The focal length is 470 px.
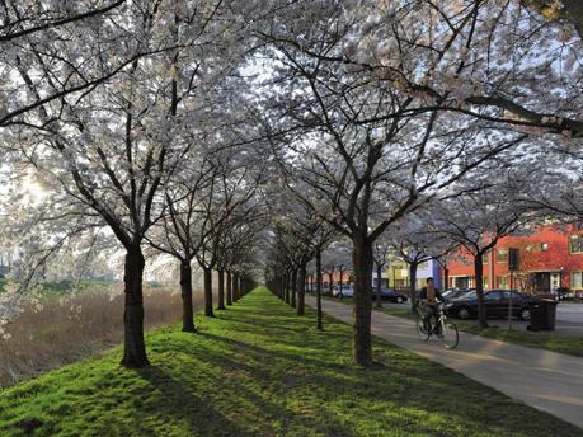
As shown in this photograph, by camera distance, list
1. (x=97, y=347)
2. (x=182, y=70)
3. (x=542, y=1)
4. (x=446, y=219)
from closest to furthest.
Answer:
(x=542, y=1), (x=182, y=70), (x=97, y=347), (x=446, y=219)

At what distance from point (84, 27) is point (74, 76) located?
7.54ft

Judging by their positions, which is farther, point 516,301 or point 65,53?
point 516,301

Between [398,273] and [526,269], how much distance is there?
109 feet

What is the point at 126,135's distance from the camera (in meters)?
8.57

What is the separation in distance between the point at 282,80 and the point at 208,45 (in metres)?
2.51

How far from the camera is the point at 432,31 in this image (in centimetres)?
741

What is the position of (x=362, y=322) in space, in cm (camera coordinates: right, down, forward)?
(138, 203, 925)

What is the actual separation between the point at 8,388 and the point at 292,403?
553 cm

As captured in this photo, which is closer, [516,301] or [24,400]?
[24,400]

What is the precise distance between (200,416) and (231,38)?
486 centimetres

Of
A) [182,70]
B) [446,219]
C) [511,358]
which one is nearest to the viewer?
[182,70]

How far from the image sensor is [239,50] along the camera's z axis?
252 inches

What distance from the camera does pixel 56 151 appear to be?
749 centimetres

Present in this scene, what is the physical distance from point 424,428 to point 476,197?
11.1 m

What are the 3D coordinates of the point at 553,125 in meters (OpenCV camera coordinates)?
(2.24, -0.80, 4.14)

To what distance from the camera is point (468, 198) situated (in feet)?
54.9

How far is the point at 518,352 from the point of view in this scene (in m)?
11.6

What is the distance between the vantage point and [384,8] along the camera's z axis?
6126 mm

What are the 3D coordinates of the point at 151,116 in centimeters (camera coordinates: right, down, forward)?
(-231, -169, 760)

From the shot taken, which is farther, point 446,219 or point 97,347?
point 446,219

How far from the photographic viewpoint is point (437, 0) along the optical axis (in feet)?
21.8

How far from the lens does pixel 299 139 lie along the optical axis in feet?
31.0
